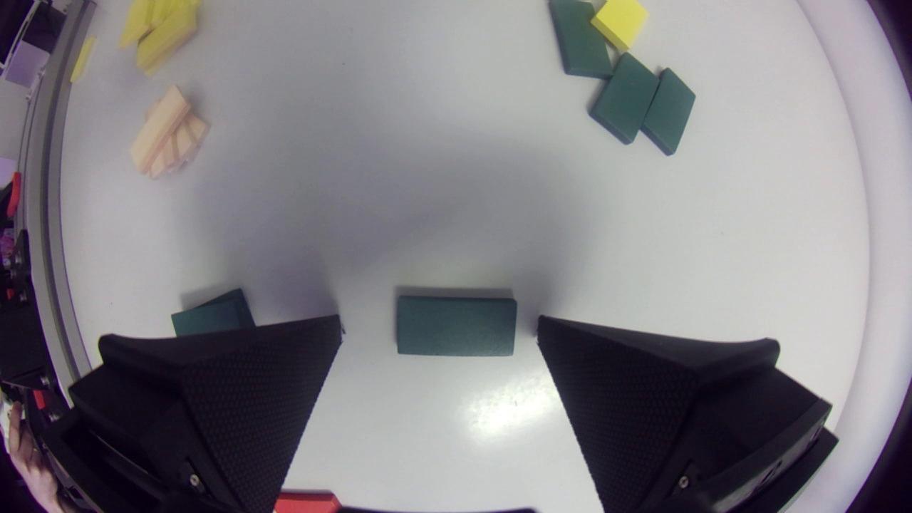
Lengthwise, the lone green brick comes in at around 43 mm.
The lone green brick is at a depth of 113 mm.
